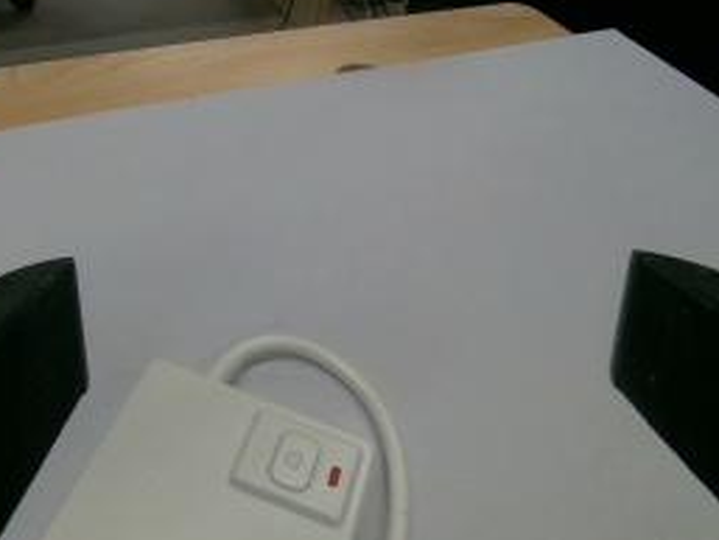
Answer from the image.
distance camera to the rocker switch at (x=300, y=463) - 0.198 metres
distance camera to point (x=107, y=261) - 0.265 metres
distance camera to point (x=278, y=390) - 0.242 metres
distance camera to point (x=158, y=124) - 0.337 metres
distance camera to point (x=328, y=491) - 0.195 metres
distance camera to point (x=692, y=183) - 0.411 metres
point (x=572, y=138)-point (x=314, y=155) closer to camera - point (x=314, y=155)
